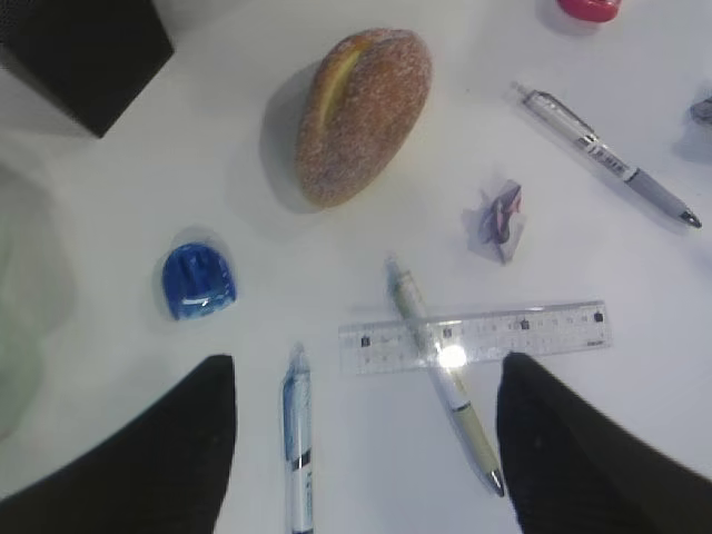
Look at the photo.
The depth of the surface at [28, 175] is 32.3 centimetres.
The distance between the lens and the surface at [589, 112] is 36.2 centimetres.
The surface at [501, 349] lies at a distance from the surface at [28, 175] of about 29.8 centimetres.
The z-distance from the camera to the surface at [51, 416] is 30.3 centimetres.
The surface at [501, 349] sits 33.0 centimetres from the camera.
